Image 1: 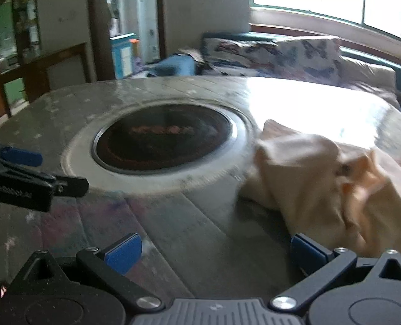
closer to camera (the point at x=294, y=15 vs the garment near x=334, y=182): the garment near x=334, y=182
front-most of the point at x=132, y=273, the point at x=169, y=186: the point at x=132, y=273
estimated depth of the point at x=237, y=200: 0.234 m
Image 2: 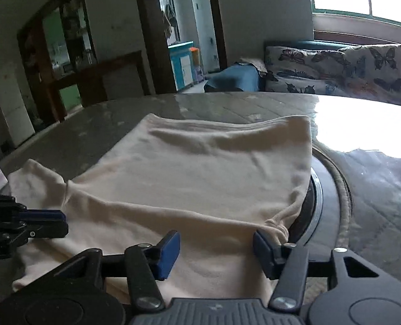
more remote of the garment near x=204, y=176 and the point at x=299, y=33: the point at x=299, y=33
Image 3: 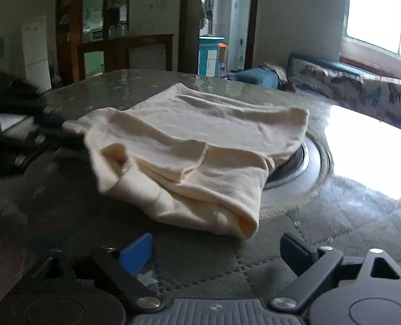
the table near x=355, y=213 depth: 0.187 m
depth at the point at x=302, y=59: 1.601 m
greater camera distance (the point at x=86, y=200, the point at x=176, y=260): the point at x=86, y=200
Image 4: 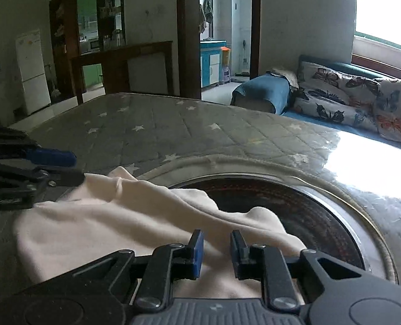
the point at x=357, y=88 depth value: 1.238 m
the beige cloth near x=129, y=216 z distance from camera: 0.161 m
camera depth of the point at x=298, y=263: 0.080 m
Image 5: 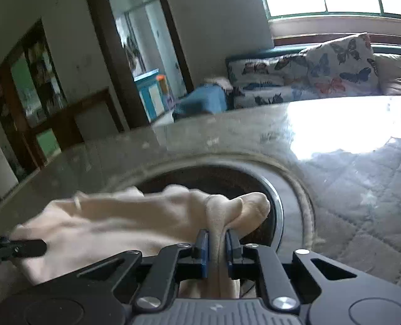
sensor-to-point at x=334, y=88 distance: 1.334 m
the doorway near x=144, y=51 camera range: 3.852 m
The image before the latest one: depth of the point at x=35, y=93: 2.986 m
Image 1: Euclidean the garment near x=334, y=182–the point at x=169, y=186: 0.172 m
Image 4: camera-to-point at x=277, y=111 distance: 1.192 m
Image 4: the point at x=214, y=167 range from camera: 0.294 m
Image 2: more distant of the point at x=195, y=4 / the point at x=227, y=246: the point at x=195, y=4
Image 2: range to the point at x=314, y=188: 0.212 m
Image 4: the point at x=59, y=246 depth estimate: 0.133 m
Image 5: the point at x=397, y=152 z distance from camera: 0.216 m
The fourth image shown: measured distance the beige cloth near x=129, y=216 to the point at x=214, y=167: 0.154 m
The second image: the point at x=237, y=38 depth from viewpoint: 1.773 m
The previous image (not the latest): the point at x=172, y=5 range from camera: 1.944 m
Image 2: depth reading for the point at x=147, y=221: 0.199 m
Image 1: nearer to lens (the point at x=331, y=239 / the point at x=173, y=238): the point at x=331, y=239
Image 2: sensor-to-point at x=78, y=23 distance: 2.546 m
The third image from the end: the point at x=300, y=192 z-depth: 0.216 m
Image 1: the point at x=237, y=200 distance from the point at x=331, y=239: 0.107 m
